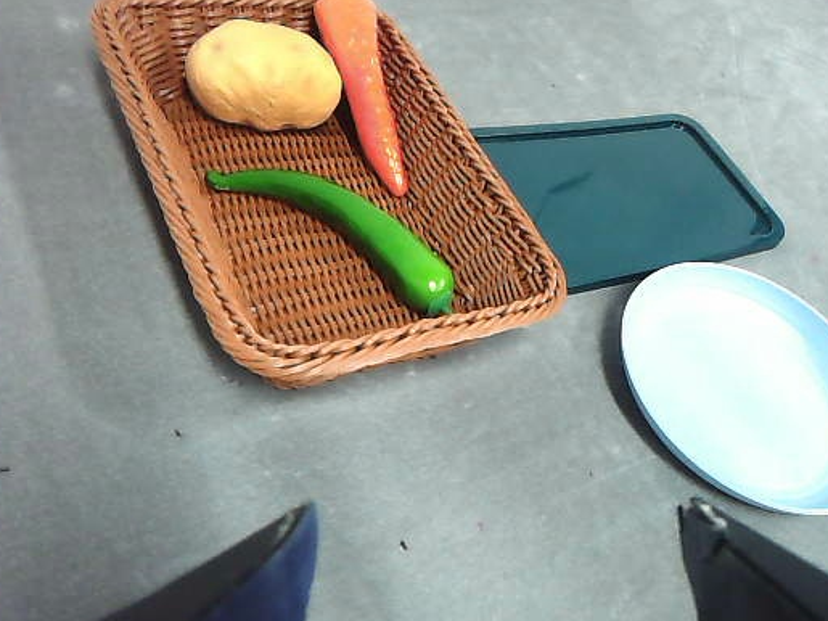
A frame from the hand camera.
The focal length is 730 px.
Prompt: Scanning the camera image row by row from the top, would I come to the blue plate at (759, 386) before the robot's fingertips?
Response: Yes.

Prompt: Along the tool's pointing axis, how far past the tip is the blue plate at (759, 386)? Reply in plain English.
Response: Looks like 366 millimetres.

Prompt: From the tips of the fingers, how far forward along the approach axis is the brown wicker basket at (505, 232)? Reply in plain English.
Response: Roughly 329 millimetres ahead of the tips.

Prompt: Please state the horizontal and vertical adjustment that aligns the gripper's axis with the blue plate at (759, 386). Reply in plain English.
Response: In gripper coordinates, pointing the fingers straight at the blue plate at (759, 386) calls for a shift of 182 millimetres right and 115 millimetres down.

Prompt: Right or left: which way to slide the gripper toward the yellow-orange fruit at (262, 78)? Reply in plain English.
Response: My answer: left.

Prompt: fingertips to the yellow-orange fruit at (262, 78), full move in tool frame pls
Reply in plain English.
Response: You'd move 142 millimetres left, 86 millimetres up and 358 millimetres forward.

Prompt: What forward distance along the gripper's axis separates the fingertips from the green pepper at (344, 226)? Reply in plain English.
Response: Still 321 millimetres.

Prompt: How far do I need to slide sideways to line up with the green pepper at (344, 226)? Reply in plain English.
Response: Best guess: 93 millimetres left.

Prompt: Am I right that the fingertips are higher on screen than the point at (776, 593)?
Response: Yes.

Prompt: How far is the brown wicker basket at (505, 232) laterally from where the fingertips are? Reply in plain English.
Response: Around 2 millimetres right.

